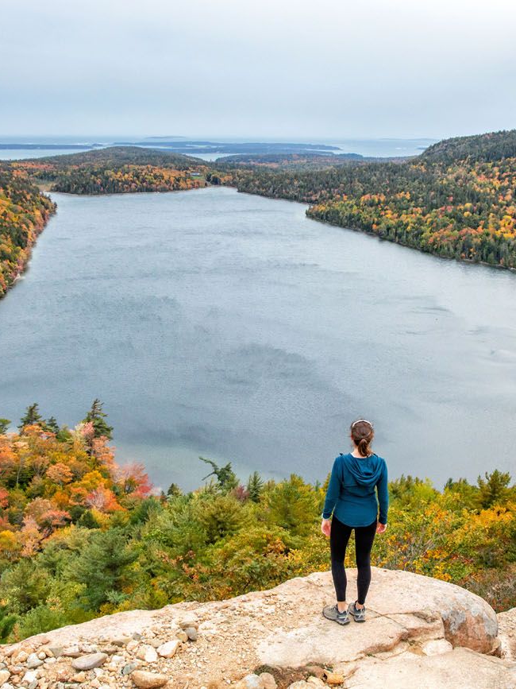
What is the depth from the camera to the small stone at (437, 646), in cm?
717.2
